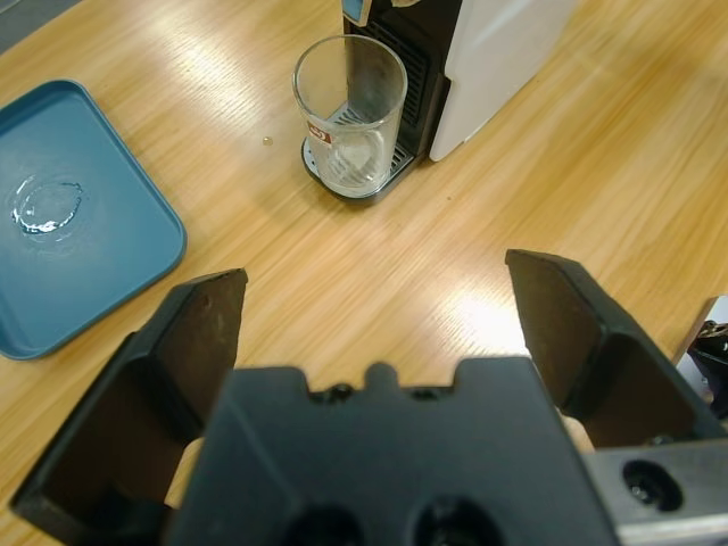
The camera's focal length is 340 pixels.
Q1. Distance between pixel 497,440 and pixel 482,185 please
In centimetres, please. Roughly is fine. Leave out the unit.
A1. 32

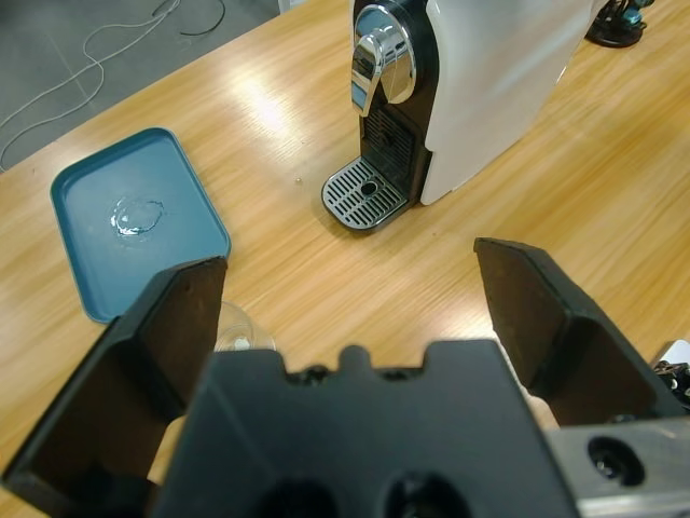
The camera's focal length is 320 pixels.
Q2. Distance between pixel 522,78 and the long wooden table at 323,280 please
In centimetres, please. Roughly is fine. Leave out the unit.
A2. 27

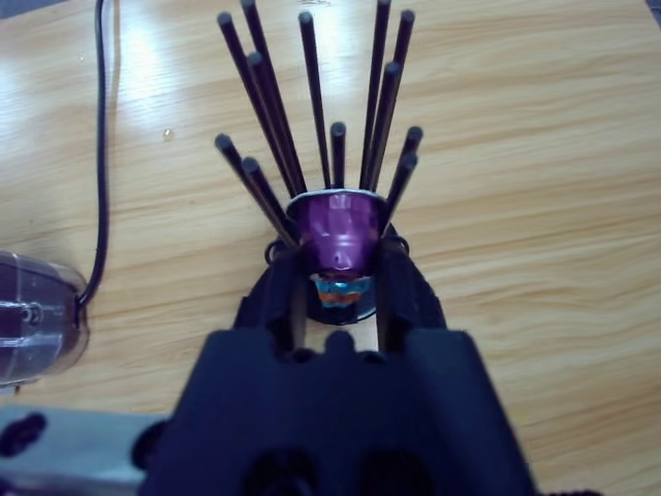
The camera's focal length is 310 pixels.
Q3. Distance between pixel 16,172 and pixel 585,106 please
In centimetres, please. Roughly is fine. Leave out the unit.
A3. 56

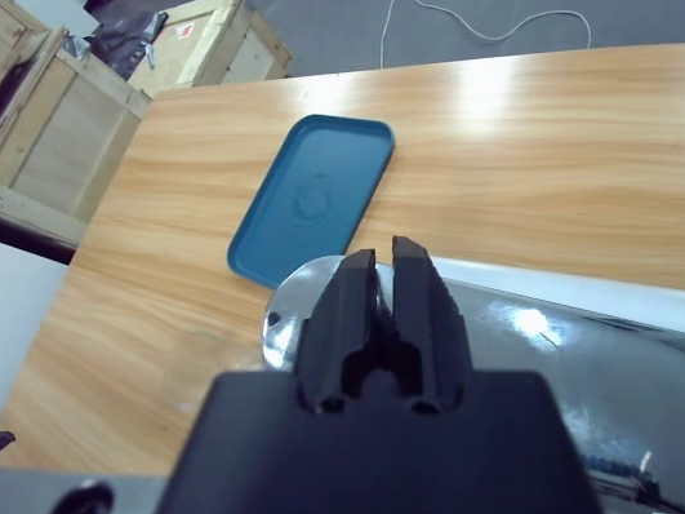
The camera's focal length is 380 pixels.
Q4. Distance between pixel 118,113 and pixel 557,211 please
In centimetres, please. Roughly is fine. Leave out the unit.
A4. 144

